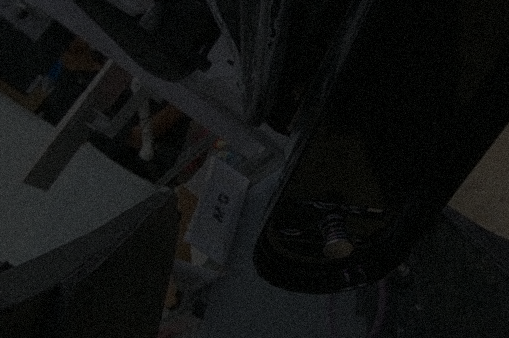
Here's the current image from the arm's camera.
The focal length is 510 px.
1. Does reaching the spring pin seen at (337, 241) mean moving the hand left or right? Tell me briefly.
For the spring pin seen at (337, 241), it's right.
